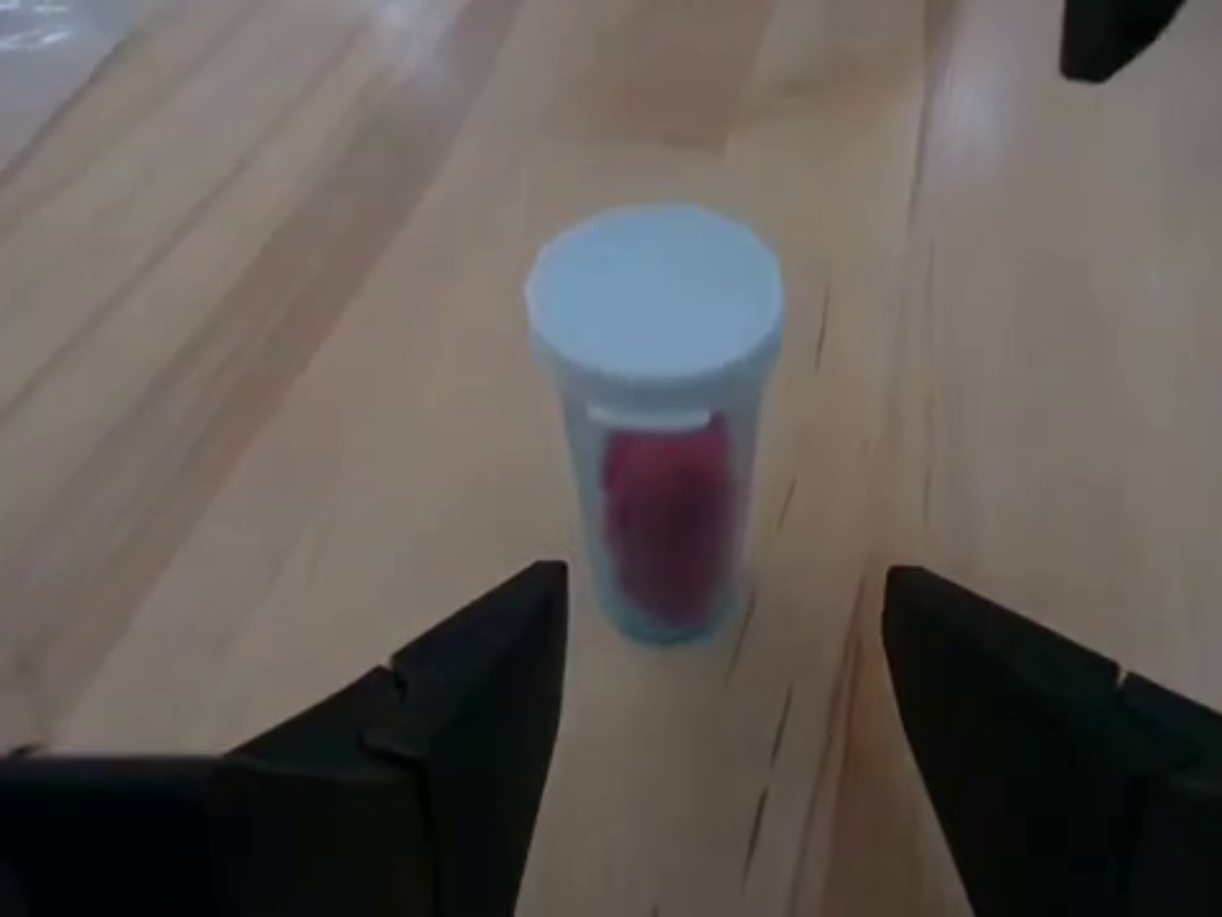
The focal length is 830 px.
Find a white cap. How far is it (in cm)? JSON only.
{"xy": [655, 284], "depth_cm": 9.1}
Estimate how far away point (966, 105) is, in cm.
21.8
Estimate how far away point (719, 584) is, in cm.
12.1
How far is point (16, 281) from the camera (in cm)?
18.1
